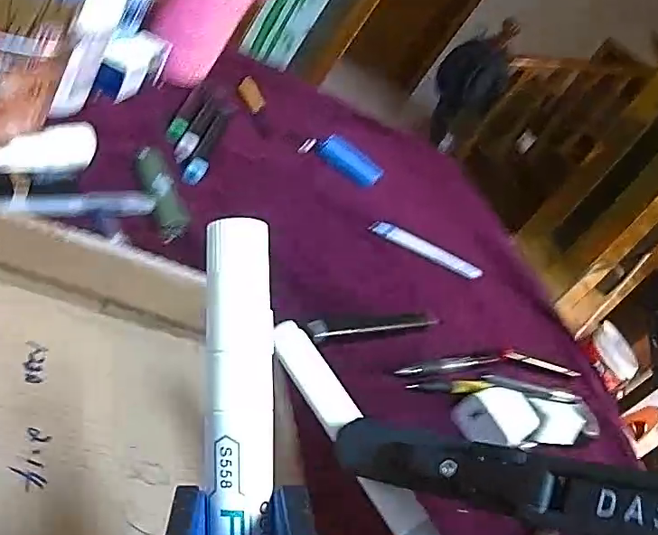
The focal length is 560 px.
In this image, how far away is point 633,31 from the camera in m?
4.55

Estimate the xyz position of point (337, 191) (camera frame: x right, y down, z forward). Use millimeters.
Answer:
(10, -77, 557)

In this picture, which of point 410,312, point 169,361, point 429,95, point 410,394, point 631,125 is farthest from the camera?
point 429,95

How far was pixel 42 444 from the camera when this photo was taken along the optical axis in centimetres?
18.7

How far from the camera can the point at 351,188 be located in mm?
581

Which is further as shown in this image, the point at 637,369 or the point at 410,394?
the point at 637,369

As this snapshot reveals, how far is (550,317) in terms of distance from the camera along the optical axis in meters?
0.69

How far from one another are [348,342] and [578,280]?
2142 mm

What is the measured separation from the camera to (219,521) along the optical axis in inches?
4.06

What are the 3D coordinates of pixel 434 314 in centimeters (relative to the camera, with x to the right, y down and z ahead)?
(9.4, 3.9, 48.6)

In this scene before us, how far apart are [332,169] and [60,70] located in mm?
335

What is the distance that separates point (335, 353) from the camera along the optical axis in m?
0.35

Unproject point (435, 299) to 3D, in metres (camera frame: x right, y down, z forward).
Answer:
(0.098, 0.028, 0.507)

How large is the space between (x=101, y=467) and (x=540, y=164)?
12.419 ft

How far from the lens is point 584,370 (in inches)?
24.68

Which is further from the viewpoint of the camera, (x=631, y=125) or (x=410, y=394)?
(x=631, y=125)

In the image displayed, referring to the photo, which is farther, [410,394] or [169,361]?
[410,394]

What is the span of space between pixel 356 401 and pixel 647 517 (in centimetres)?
23.8

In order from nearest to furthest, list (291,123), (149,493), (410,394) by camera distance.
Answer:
(149,493) → (410,394) → (291,123)

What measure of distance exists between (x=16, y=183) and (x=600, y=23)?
18.727 ft

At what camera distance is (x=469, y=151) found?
12.040ft

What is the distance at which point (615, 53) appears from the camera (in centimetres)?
460.6

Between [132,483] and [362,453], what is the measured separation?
3.86 inches
